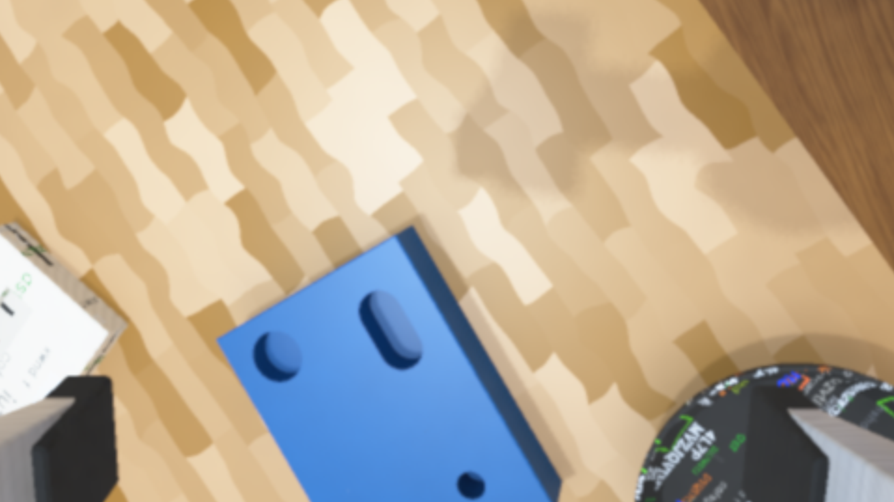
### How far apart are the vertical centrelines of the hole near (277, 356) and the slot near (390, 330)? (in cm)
3.9

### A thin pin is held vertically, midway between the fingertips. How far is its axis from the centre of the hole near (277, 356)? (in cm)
8.5

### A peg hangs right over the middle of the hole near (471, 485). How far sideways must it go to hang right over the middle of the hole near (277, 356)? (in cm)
7.2

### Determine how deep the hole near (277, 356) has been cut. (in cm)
1.0

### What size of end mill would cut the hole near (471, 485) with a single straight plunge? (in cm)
0.9

